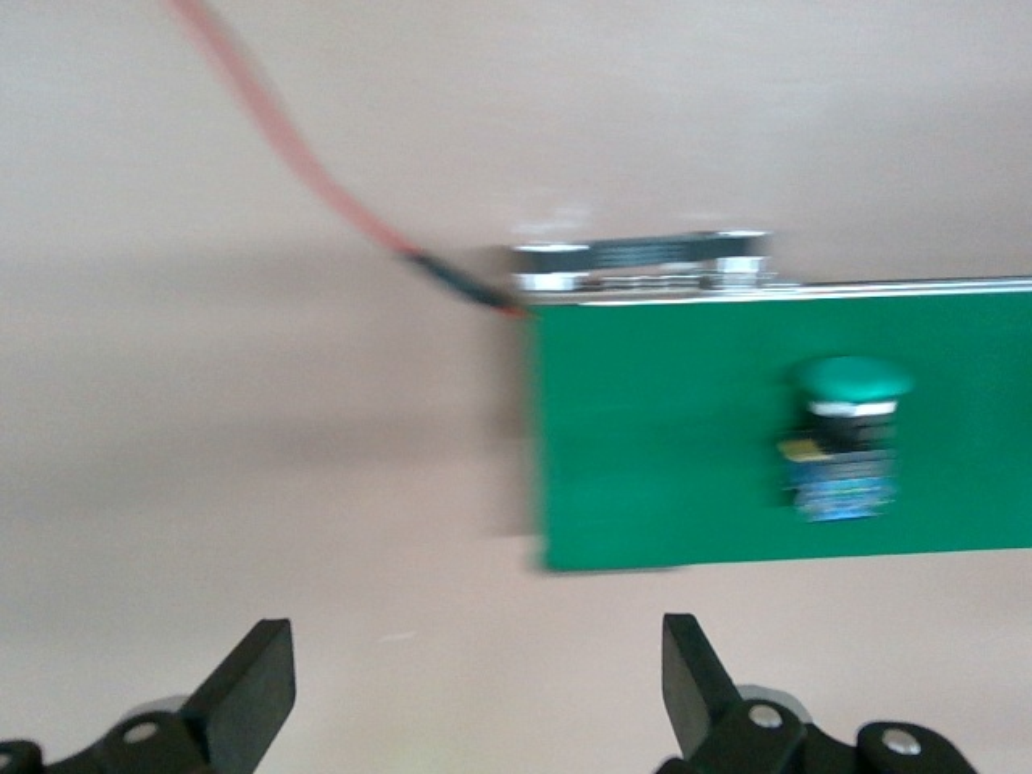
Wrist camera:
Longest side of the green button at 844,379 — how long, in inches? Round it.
2 in
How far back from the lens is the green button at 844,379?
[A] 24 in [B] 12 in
[B] 12 in
